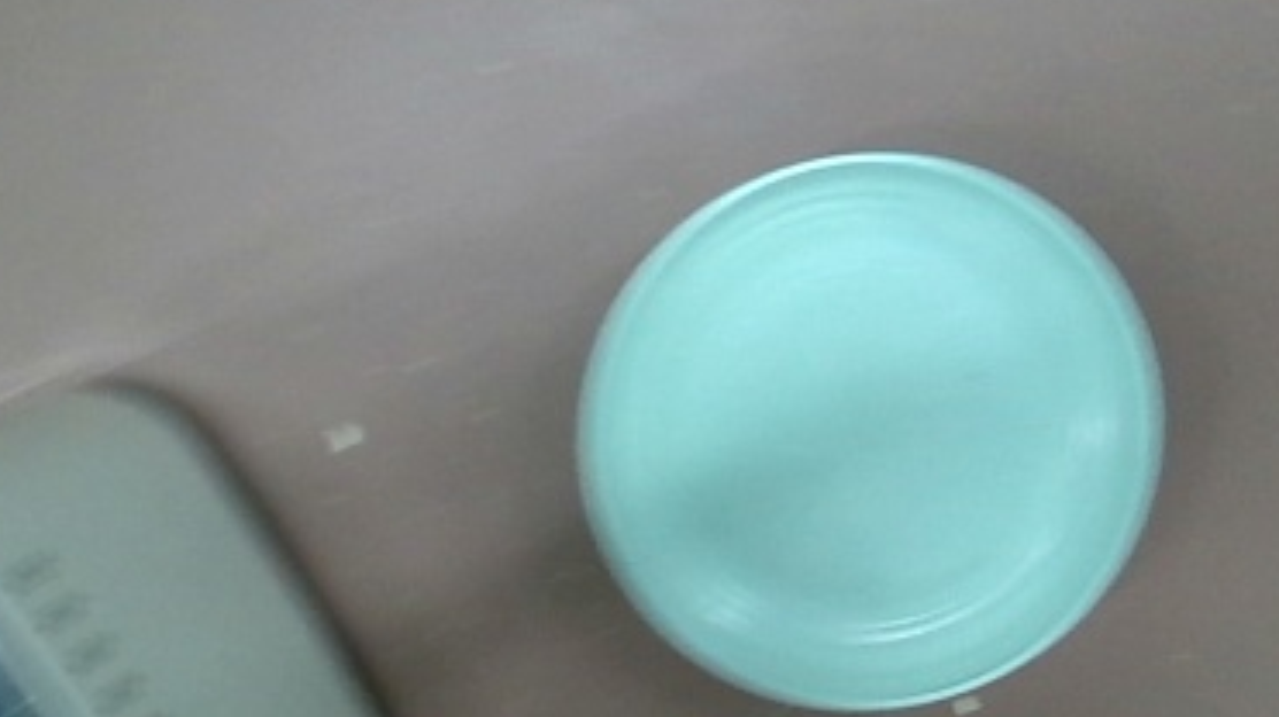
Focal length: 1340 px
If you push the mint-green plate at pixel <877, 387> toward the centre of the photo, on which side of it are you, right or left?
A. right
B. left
A. right
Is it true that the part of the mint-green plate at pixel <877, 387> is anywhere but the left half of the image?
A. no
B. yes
B. yes
